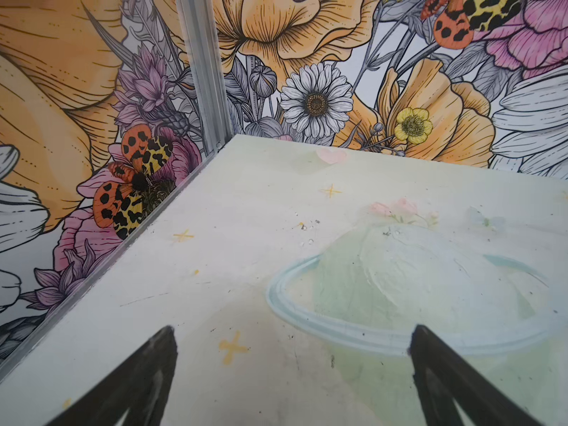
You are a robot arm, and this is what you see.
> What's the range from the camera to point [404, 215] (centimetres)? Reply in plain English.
The camera sees point [404, 215] at a depth of 29.9 centimetres.
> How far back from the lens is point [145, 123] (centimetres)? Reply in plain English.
The distance from the camera to point [145, 123] is 34.3 centimetres.
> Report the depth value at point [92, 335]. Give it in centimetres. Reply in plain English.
Point [92, 335] appears at a camera distance of 21.2 centimetres.
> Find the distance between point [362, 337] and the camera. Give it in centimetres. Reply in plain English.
The z-distance from the camera to point [362, 337] is 19.8 centimetres.
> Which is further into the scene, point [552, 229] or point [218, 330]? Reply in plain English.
Between point [552, 229] and point [218, 330], the greater distance from the camera belongs to point [552, 229].
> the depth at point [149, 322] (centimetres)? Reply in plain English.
The distance from the camera to point [149, 322] is 21.7 centimetres.
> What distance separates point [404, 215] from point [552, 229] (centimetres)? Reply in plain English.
A string stretched from point [404, 215] to point [552, 229] would measure 17.4 centimetres.
